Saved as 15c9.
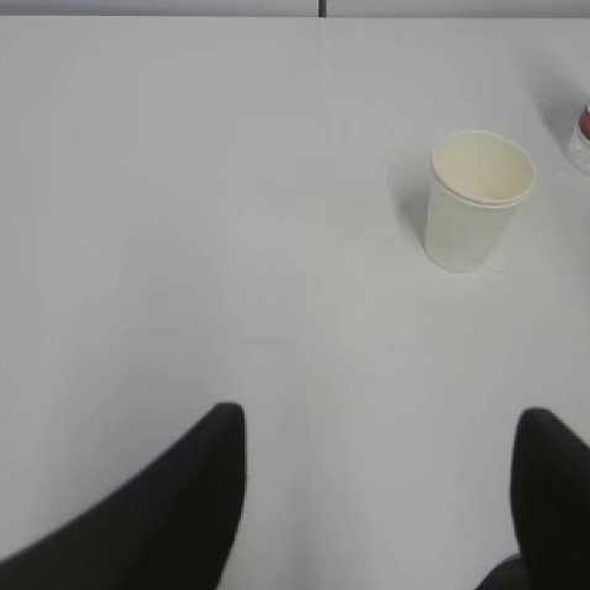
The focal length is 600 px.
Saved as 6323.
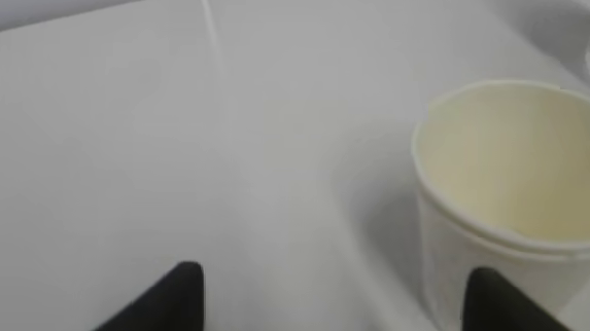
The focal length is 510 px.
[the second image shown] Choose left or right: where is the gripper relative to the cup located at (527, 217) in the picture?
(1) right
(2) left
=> (2)
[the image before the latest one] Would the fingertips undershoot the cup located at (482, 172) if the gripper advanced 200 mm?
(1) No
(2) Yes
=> (2)
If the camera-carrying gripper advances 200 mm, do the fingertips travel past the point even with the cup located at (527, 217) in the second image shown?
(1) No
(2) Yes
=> (2)
